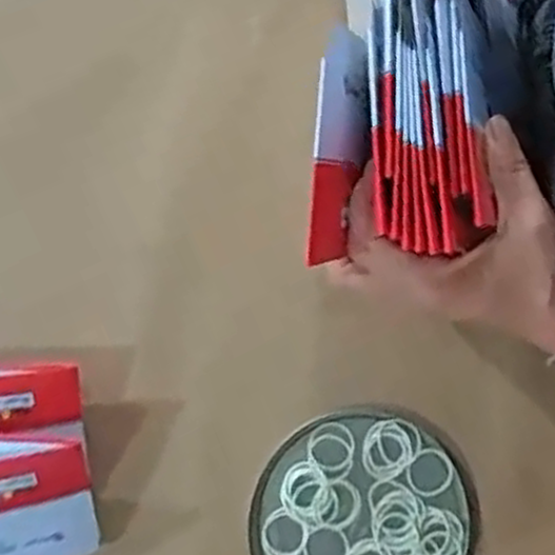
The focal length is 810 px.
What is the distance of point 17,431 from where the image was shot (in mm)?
666

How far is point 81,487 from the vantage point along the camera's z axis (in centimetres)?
65.2

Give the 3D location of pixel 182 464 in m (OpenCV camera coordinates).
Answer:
(-0.071, 0.143, 0.698)

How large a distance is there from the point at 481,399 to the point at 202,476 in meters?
0.232

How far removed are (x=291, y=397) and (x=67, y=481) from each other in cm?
17.3

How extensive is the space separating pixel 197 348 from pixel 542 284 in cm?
38.9

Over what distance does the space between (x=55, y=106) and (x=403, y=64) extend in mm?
421

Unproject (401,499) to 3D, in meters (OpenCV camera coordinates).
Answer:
(0.101, 0.173, 0.679)

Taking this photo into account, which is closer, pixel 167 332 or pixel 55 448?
pixel 55 448

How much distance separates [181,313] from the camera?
0.714 meters

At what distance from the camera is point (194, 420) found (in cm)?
70.0

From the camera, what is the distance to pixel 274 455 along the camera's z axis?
0.685 m

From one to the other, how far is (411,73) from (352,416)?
0.399 metres

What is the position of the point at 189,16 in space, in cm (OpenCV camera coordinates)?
(-7.8, -22.8, 69.7)

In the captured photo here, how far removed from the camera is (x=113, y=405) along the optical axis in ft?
2.305

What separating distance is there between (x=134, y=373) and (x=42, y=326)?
0.082m

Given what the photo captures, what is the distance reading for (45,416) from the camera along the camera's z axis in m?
0.670

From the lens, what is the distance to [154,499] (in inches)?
27.57

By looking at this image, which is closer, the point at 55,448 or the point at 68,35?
the point at 55,448

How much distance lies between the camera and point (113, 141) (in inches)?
27.14

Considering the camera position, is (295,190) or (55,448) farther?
(295,190)
